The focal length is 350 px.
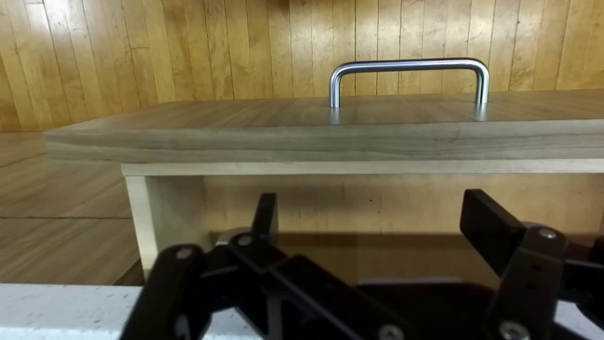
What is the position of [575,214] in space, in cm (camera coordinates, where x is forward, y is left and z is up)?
(29.5, -23.1, -3.8)

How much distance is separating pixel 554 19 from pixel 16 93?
1.508 metres

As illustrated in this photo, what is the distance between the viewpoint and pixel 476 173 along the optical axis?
0.625 ft

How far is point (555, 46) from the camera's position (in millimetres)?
863

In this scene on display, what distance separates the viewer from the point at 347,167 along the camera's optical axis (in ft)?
0.632

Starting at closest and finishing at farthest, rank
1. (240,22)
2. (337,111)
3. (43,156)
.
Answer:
(337,111), (43,156), (240,22)

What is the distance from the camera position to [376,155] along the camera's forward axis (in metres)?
0.188

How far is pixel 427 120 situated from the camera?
190 millimetres

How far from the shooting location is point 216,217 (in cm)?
32.1

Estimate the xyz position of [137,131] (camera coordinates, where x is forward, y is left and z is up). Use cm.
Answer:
(19.3, 9.3, 2.2)

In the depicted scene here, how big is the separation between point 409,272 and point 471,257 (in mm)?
57

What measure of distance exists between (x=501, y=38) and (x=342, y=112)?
0.849 metres

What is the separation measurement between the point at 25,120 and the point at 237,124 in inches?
47.61

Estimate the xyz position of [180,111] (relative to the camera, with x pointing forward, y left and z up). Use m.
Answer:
(0.255, 0.092, 0.043)

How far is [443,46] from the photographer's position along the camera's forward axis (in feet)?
2.913

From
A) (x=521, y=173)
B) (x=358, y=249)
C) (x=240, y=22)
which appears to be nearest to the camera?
(x=521, y=173)

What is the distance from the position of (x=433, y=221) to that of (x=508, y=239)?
0.616ft

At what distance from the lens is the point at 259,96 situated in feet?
3.151

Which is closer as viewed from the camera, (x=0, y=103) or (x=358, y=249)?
(x=358, y=249)

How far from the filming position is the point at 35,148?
736 mm

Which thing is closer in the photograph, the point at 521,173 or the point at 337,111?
the point at 521,173

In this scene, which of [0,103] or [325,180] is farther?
[0,103]

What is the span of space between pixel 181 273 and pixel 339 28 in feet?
2.981
